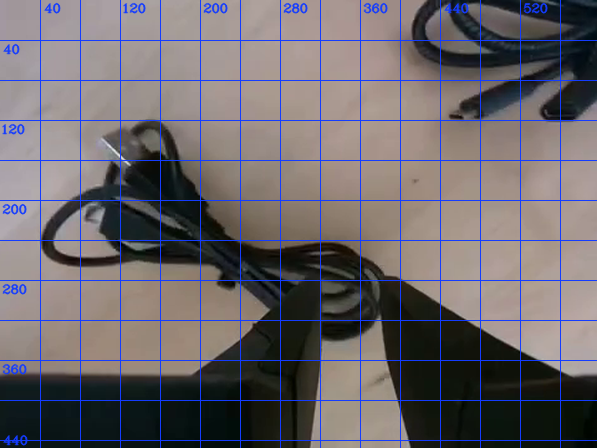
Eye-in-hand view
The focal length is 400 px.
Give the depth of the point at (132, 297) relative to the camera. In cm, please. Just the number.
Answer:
16.0
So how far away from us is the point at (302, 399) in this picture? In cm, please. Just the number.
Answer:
7.2
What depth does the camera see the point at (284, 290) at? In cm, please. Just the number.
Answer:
15.2
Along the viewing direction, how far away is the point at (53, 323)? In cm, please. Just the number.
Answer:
15.8
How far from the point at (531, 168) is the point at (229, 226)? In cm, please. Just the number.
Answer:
13.0
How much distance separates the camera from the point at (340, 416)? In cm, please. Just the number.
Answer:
17.8
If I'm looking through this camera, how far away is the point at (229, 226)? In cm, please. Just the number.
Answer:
16.0
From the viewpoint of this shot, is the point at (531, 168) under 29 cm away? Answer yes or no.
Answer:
yes
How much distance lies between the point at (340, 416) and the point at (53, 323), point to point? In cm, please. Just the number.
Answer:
12.6
